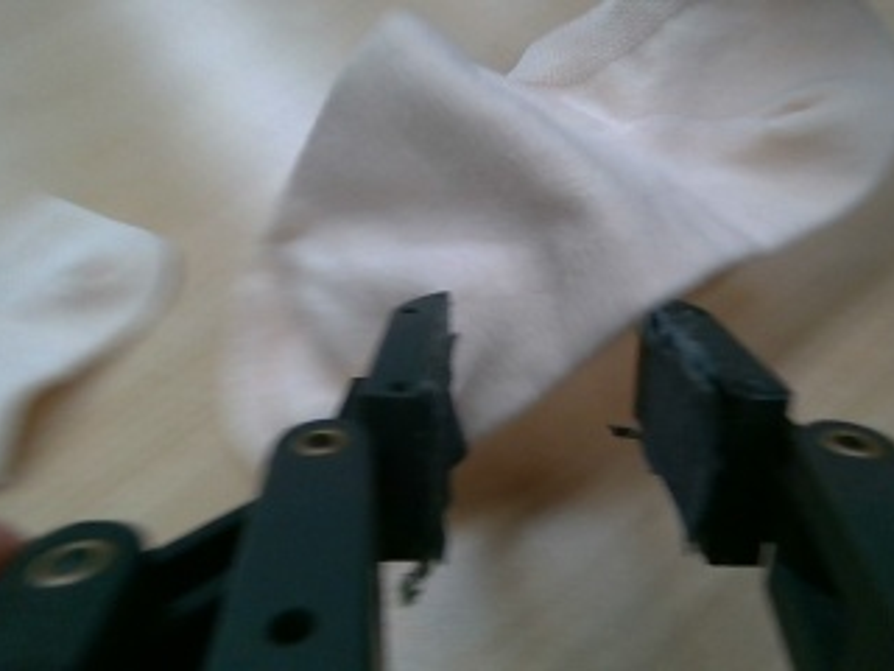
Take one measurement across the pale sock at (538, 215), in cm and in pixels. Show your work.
Real size ≈ 15.4 cm
Edges: (257, 244), (874, 182)
Apparent size = √((874 − 257)² + (244 − 182)²) = 620 px
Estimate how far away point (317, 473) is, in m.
0.07
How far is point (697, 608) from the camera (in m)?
0.11
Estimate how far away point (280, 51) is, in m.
0.26
